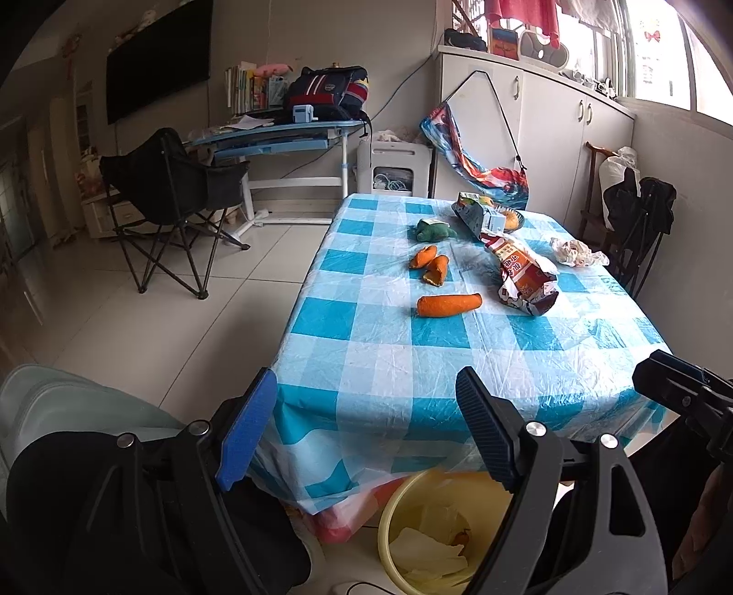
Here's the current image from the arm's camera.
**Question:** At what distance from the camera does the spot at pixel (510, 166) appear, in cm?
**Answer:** 114.4 cm.

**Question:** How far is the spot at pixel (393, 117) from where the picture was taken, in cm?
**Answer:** 129.1 cm.

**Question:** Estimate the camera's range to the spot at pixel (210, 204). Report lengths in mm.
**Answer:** 909 mm.

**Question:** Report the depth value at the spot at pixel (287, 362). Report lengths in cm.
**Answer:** 22.3 cm.

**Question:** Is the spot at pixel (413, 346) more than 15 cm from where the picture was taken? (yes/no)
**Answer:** Yes.

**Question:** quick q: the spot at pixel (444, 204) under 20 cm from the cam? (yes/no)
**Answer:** No.

